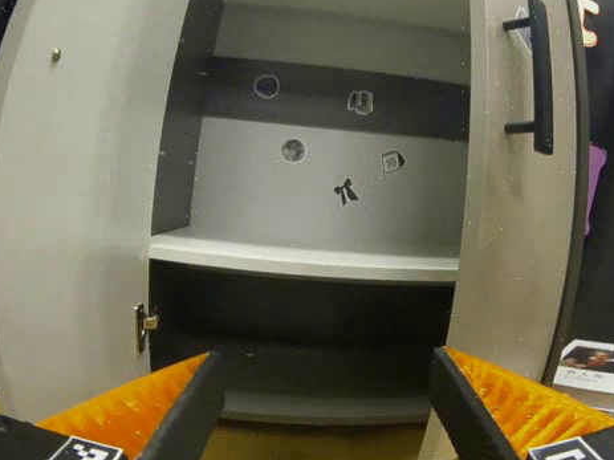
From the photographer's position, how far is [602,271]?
1.10 metres

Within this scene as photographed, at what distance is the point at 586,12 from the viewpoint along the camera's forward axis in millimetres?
978

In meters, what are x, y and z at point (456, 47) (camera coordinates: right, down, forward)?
(0.267, -0.367, 0.670)

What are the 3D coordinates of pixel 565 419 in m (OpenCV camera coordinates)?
(0.068, 0.063, 0.091)

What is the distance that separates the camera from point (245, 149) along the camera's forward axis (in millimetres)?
672

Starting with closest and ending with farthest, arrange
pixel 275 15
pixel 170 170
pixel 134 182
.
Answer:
pixel 134 182, pixel 170 170, pixel 275 15

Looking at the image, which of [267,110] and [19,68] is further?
[267,110]

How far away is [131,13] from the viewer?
10.47 inches

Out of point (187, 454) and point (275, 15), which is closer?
point (187, 454)

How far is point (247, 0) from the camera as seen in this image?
2.024ft

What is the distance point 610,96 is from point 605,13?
1.075 ft

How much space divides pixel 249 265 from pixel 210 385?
0.905 ft

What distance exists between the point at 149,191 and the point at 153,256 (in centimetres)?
7.5

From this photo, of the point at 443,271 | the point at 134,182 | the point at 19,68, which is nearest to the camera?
the point at 19,68

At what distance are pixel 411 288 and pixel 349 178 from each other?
9.22 inches

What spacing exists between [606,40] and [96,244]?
149.5 cm

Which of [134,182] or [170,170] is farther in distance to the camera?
[170,170]

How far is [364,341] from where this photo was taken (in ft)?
2.34

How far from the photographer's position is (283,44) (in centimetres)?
65.0

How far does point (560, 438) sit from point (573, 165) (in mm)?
449

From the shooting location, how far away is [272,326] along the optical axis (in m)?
0.70

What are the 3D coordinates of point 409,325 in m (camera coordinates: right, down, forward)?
(0.173, 0.192, 0.718)

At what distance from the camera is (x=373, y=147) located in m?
0.69
